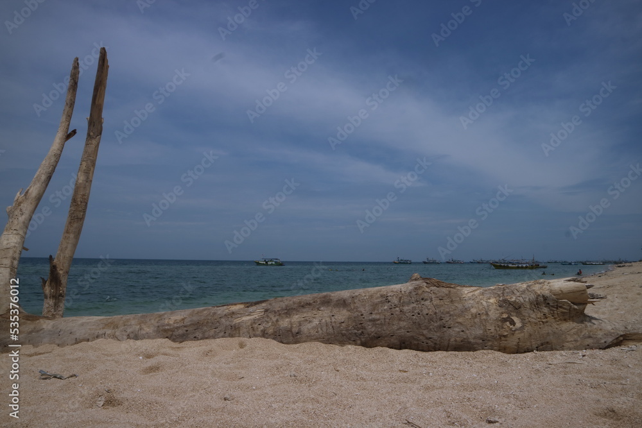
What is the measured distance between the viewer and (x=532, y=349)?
4734 mm

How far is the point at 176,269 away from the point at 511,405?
5838 cm

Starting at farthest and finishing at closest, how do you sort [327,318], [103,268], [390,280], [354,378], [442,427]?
[103,268] > [390,280] > [327,318] > [354,378] > [442,427]

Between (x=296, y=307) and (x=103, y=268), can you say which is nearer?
(x=296, y=307)

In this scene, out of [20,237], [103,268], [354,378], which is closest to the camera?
[354,378]

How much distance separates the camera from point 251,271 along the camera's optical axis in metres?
50.3

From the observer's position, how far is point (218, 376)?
3859 millimetres

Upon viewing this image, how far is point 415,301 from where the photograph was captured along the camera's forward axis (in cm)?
519

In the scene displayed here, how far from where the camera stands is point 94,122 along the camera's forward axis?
7.20 metres

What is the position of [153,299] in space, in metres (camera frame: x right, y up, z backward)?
(-7.80, -4.00, -16.97)

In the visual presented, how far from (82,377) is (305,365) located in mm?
2324

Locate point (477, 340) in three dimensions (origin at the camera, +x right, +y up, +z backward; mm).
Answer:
(2058, -1658, -4785)

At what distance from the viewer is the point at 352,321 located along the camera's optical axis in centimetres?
519

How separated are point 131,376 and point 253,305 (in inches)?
86.2

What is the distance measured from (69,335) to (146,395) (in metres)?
2.99

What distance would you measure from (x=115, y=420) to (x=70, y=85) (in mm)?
6657

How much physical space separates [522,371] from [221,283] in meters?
26.1

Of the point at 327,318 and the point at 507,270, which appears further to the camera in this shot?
the point at 507,270

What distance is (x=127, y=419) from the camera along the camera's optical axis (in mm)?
2900

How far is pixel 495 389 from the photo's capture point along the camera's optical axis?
11.2ft

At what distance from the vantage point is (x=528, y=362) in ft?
13.9

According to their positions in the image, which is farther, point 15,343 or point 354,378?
point 15,343

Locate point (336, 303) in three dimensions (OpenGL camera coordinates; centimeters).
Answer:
(22, -133, -544)
